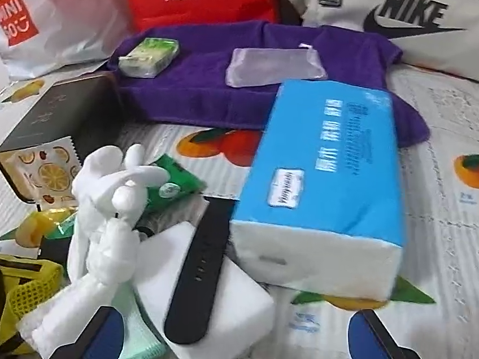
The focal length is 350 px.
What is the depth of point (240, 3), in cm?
43.4
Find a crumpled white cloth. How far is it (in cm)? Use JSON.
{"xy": [109, 198], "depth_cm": 20.0}
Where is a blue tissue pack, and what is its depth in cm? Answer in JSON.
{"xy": [325, 187], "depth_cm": 17.4}
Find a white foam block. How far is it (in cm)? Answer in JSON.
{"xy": [223, 306], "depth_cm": 15.8}
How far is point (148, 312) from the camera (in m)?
0.168
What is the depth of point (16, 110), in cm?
42.7
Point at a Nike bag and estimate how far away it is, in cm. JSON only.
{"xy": [403, 4], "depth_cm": 34.6}
